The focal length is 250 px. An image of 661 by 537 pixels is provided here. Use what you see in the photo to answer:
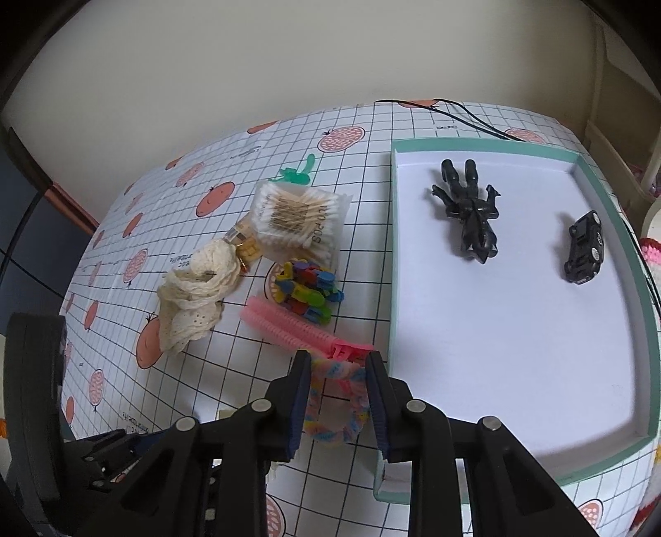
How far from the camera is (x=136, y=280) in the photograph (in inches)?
11.89

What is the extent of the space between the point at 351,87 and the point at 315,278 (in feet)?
1.279

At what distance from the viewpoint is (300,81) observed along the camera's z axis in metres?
0.343

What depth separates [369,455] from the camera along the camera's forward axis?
13.6cm

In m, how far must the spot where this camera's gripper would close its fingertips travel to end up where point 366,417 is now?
0.047

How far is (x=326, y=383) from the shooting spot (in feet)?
0.546

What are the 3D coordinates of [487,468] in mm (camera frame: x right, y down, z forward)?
(42, 49, 48)

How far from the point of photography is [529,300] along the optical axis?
5.71 inches

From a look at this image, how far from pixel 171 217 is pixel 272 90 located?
0.303 m

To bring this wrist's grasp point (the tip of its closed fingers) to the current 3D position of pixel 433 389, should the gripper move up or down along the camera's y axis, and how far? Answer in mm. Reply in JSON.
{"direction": "down", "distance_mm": 26}

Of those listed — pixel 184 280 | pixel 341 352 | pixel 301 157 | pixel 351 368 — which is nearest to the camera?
pixel 351 368

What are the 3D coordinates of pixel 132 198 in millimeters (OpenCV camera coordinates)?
(-568, -261, 514)

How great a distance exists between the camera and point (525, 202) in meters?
0.177

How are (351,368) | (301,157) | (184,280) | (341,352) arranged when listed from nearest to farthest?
(351,368) → (341,352) → (184,280) → (301,157)

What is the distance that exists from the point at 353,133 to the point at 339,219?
0.180 meters

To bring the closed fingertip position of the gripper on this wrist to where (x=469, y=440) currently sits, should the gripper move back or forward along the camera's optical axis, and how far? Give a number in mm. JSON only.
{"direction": "back", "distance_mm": 66}

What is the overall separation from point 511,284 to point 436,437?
146 millimetres

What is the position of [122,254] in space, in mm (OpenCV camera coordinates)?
(-415, -71, 368)

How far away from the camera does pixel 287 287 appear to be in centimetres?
17.0

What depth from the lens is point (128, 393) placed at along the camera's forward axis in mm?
213

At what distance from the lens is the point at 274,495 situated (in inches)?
5.33

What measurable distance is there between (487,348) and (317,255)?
5.53 inches

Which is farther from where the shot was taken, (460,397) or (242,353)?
(242,353)

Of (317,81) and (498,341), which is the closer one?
(498,341)

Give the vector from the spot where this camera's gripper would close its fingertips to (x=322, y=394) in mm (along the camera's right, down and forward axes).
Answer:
(-9, 34, 34)

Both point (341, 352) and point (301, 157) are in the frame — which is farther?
point (301, 157)

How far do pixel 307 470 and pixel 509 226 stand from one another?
244mm
